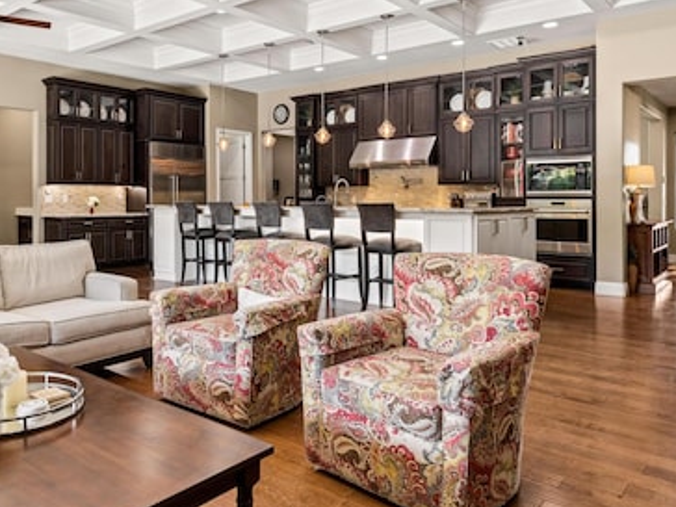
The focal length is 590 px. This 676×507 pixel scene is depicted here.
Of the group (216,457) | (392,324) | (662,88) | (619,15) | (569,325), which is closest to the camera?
(216,457)

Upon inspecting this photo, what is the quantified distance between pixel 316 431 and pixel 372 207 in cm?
322

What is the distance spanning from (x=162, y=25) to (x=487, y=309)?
5.10 meters

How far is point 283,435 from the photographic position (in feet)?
9.48

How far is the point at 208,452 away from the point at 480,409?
0.89m

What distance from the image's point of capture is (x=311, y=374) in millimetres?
2418

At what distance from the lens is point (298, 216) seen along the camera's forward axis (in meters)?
6.38

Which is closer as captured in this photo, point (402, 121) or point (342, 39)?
point (342, 39)

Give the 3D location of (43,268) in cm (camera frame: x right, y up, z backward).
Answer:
(-195, -10, -371)

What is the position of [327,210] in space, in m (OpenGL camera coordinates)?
(-0.12, 0.41, -5.61)

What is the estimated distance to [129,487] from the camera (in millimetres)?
1435

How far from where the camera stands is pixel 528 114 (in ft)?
25.3

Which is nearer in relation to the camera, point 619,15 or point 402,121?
point 619,15

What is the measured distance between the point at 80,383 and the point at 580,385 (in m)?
2.92

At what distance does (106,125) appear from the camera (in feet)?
27.8

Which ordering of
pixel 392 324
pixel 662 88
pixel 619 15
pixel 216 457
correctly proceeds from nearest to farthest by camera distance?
pixel 216 457
pixel 392 324
pixel 619 15
pixel 662 88

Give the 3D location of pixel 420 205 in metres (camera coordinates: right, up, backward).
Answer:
(1.18, 0.74, -9.04)

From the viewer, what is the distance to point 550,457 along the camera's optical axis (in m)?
2.81

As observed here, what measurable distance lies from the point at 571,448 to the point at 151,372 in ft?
7.76

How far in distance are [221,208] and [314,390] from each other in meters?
4.24

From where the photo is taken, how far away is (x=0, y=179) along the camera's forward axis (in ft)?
28.0

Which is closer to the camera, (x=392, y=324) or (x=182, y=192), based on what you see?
(x=392, y=324)

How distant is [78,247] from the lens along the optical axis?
157 inches
